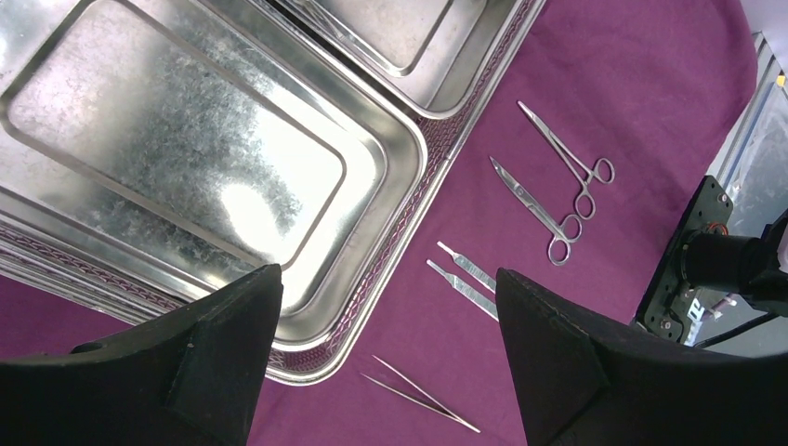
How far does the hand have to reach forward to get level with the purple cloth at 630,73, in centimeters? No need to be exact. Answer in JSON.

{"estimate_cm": 30}

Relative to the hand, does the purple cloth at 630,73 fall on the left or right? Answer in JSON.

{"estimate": "right"}

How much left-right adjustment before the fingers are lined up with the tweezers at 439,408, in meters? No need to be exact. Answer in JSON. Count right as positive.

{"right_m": 0.04}

